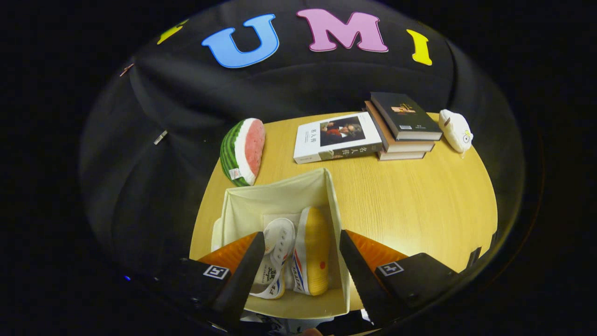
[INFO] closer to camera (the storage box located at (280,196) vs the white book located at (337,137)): the storage box
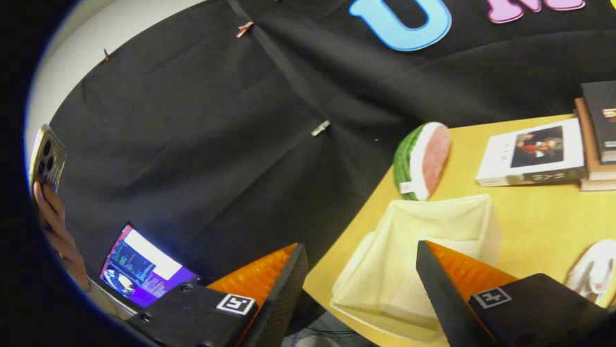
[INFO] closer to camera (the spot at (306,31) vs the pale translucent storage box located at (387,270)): the pale translucent storage box located at (387,270)
